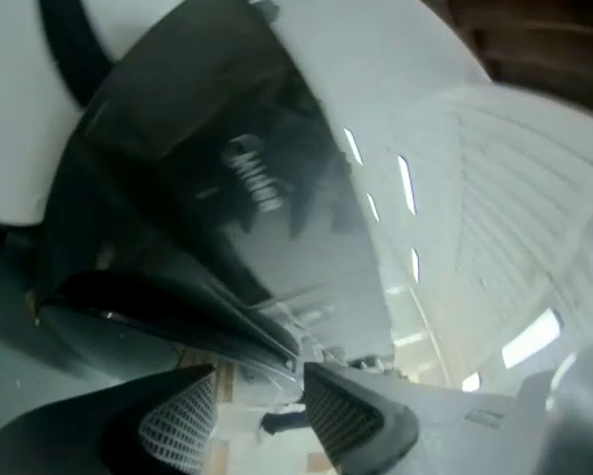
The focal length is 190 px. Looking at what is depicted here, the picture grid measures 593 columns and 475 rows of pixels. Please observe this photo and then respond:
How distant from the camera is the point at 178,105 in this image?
0.080 metres

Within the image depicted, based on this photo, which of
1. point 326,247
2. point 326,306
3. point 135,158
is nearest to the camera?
point 135,158

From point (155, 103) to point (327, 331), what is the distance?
0.240 meters

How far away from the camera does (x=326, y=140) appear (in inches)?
3.95

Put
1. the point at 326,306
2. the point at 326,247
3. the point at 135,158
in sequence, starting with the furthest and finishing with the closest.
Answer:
1. the point at 326,306
2. the point at 326,247
3. the point at 135,158

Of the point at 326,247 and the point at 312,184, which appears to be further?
the point at 326,247

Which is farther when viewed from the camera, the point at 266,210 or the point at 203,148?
the point at 266,210

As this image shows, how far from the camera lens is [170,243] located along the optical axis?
4.78 inches

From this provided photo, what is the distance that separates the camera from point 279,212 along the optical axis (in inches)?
4.68

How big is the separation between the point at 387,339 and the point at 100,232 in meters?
0.341

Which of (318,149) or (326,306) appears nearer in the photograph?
(318,149)

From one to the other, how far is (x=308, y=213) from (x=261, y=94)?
6.9cm

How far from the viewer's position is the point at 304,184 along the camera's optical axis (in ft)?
0.368

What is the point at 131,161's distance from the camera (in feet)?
0.290

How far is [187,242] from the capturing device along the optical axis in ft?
0.402

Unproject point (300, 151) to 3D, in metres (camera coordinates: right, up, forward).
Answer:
(0.003, 0.045, 0.101)

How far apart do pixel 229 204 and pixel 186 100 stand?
61 millimetres

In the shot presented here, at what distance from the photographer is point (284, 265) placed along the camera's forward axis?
14.3 cm

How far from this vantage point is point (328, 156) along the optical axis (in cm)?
10.6

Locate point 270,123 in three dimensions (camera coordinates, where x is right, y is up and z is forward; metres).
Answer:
(-0.011, 0.057, 0.093)

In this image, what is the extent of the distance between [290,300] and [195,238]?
3.75 inches

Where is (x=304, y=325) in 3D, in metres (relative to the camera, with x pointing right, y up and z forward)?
(0.010, -0.089, 0.190)

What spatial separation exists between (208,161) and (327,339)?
0.711 ft
